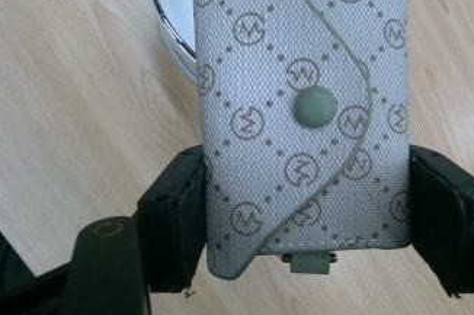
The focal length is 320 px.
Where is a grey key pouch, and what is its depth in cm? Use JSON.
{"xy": [303, 116], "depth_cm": 8.1}
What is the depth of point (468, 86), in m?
0.315
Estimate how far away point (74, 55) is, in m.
0.219
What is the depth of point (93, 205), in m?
0.220
